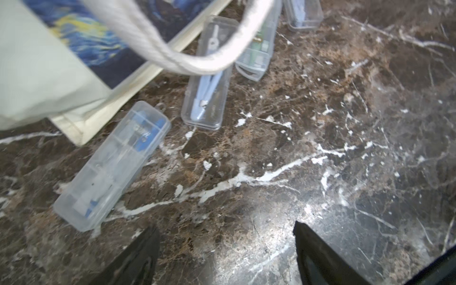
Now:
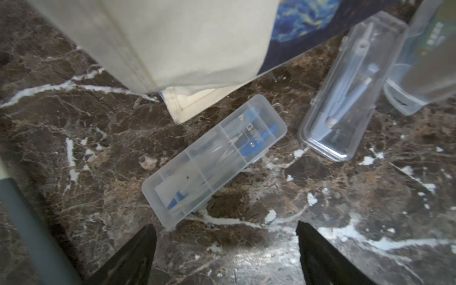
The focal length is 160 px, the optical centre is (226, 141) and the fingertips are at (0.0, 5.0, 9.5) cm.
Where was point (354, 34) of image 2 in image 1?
[204, 36]
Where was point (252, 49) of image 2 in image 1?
[79, 75]
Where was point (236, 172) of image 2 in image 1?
[138, 166]
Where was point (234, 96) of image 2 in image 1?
[127, 109]
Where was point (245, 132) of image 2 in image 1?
[134, 132]
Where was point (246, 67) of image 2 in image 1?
[89, 87]
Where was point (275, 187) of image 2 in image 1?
[177, 166]
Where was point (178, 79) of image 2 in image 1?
[33, 110]
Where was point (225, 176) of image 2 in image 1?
[129, 172]
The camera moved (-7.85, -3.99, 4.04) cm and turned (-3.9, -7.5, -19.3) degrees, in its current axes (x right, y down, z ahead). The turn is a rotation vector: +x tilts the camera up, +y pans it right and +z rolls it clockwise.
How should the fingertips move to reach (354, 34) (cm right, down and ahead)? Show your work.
In image 1: (204, 36)
Lens distortion: small
Corrected for the turn = (204, 36) rotated by (3.9, 7.5, 19.3) degrees = (264, 21)
Disparity in x = 264 − 354 = -90 px
Pixels from centre = 264 − 226 = 38 px
Depth = (focal length × move right − pixels from centre × move ahead) ÷ disparity = (160 × (-7.85) − 38 × 4.04) ÷ (-90) = (-1256 − 153.52) ÷ (-90) = -1409.52 ÷ (-90) = 15.7 cm
Right of the camera ≈ 12.6 cm
Down from the camera ≈ -9.9 cm
From the fingertips = (right, down, depth) − fingertips = (12.6, -9.9, 15.7) − (0.0, 5.0, 9.5) = (12.6, -14.9, 6.2) cm
Is that point where the fingertips would close? no
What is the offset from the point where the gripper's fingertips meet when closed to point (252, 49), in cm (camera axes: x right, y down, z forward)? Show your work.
In image 1: (79, 75)
Lens distortion: small
Corrected for the turn = (79, 75) rotated by (3.9, 7.5, 19.3) degrees = (138, 29)
Disparity in x = 138 − 252 = -114 px
Pixels from centre = 138 − 226 = -88 px
Depth = (focal length × move right − pixels from centre × move ahead) ÷ disparity = (160 × (-7.85) − (-88) × 4.04) ÷ (-114) = (-1256 − (-355.52)) ÷ (-114) = -900.48 ÷ (-114) = 7.9 cm
Right of the camera ≈ 1.3 cm
Down from the camera ≈ -4.3 cm
From the fingertips = (right, down, depth) − fingertips = (1.3, -4.3, 7.9) − (0.0, 5.0, 9.5) = (1.3, -9.3, -1.6) cm
Is that point where the fingertips would close? no
